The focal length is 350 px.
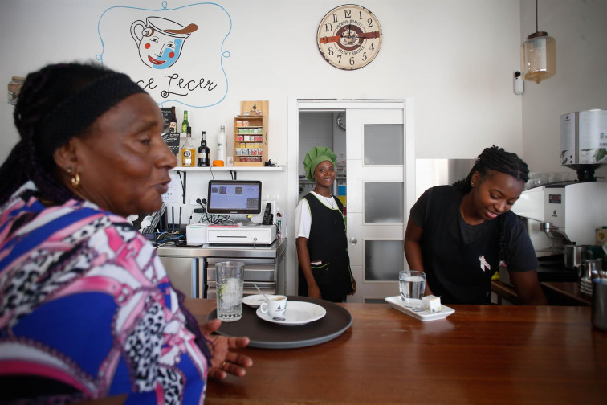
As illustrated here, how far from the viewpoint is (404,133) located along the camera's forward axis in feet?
11.1

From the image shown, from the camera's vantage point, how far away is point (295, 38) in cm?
343

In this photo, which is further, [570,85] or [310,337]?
[570,85]

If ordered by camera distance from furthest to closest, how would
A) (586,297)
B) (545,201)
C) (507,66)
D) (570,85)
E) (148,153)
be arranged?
(507,66) → (570,85) → (545,201) → (586,297) → (148,153)

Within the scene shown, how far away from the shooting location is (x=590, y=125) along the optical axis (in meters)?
2.03

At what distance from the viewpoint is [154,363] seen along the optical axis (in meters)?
0.58

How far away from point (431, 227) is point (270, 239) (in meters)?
1.41

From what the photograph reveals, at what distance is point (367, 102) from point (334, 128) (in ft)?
7.72

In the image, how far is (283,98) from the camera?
3.44 metres

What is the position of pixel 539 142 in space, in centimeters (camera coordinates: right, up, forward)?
(205, 52, 307)

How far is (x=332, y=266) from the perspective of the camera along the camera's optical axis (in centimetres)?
271

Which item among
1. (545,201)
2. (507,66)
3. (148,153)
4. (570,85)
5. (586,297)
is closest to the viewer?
(148,153)

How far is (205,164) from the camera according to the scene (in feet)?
10.9

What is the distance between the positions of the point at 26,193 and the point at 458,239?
1.70 meters

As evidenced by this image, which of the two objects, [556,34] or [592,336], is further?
[556,34]

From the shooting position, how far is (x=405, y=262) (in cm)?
338

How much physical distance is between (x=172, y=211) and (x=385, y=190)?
6.93 feet

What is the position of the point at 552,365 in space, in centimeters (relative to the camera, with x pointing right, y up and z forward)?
(62, -41, 89)

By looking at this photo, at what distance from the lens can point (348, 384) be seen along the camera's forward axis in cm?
80

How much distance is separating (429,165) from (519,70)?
1.21 meters

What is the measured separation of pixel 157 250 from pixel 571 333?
2.65m

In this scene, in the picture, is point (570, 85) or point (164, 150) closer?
point (164, 150)

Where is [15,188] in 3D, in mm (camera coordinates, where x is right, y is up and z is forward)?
(-561, 27, 691)
